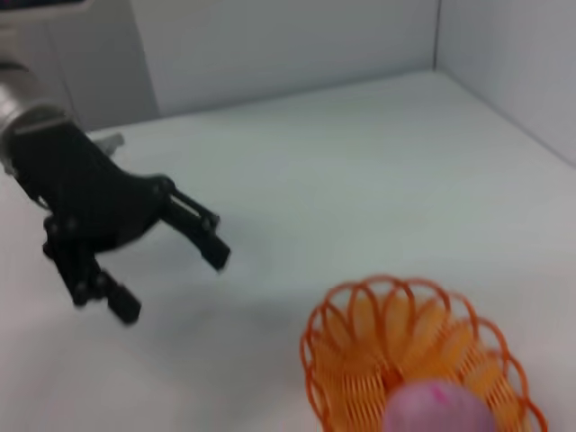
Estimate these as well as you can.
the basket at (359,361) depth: 37.4cm.
